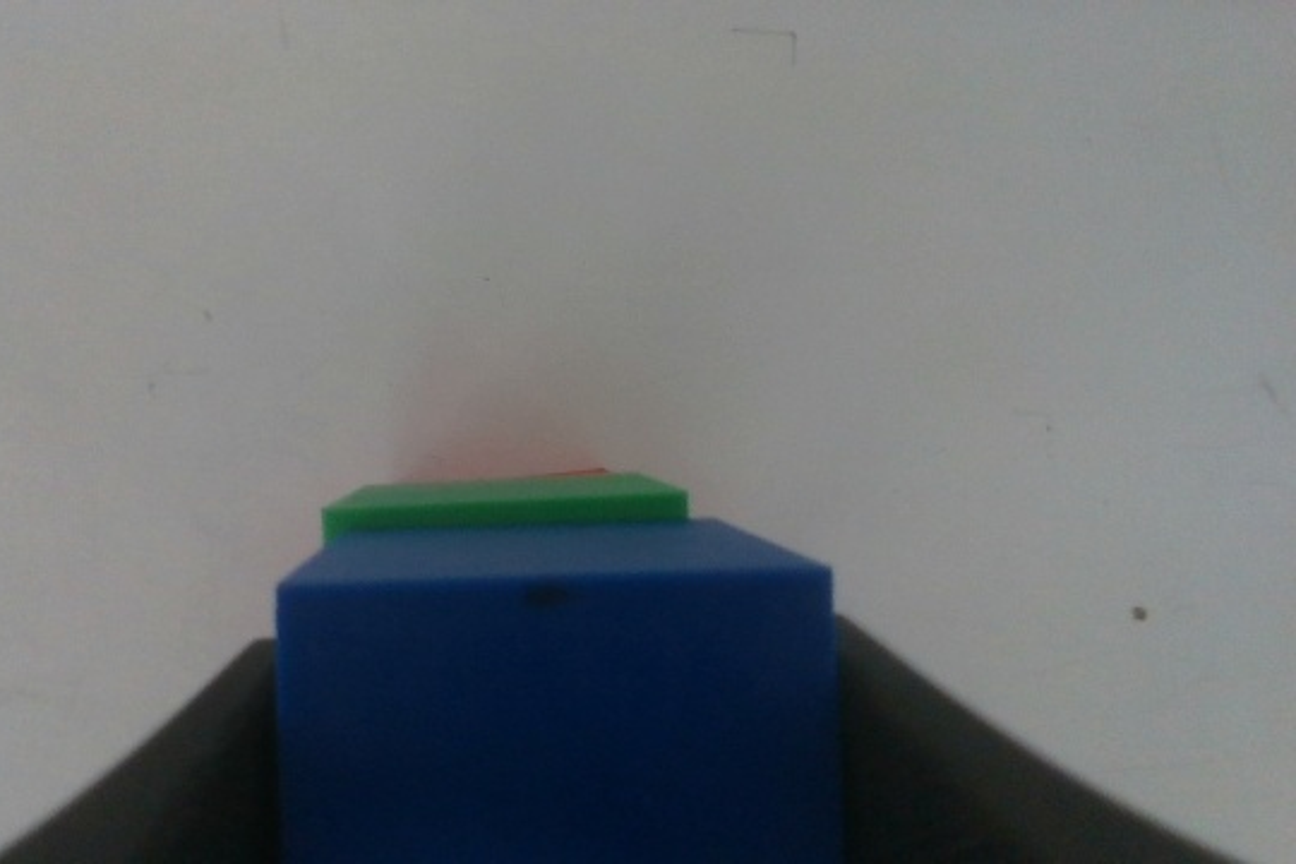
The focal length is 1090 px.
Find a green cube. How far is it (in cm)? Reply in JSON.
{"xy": [507, 507], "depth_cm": 20.1}
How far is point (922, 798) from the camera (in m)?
0.09
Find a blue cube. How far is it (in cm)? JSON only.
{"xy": [553, 699], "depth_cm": 10.5}
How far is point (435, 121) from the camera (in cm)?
25.0
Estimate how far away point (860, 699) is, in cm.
9.8
